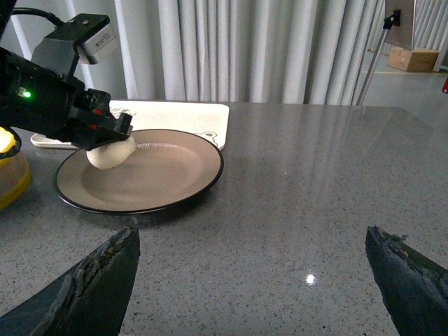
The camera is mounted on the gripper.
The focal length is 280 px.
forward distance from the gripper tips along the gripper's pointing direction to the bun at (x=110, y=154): 23.9 centimetres
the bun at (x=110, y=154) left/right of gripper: left
